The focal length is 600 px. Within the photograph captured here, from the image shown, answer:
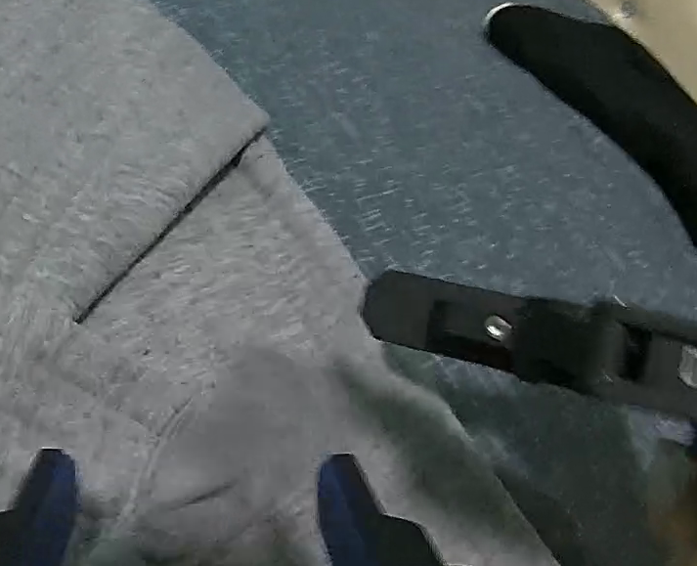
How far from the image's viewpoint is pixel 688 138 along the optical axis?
466 millimetres

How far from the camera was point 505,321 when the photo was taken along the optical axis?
154 millimetres

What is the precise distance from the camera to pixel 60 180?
0.21 meters

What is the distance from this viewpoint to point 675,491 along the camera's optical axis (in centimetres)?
27.3

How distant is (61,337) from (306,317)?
3.58 inches

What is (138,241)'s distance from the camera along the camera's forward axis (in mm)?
208

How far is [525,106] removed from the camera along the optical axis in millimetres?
460

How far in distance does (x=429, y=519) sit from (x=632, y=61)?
500mm

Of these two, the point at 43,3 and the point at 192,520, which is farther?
the point at 43,3

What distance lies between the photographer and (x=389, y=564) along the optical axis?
84mm

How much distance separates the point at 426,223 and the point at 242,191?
0.10 metres

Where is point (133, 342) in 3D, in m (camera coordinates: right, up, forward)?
(-0.070, -0.020, 0.189)

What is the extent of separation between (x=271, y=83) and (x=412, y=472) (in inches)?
8.94

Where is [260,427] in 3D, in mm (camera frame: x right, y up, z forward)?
(-28, -47, 191)

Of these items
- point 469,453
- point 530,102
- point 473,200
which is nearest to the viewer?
point 469,453

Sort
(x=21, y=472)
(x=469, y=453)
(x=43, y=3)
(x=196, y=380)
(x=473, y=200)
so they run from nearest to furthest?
(x=21, y=472)
(x=196, y=380)
(x=469, y=453)
(x=43, y=3)
(x=473, y=200)

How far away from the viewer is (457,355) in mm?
165

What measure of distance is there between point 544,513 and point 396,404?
0.08 metres

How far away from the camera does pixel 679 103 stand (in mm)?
506

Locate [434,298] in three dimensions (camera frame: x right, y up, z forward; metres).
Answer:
(0.024, -0.004, 0.165)

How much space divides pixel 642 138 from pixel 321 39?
0.29m

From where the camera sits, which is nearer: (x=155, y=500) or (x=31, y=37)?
(x=155, y=500)

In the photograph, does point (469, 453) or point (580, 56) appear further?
point (580, 56)
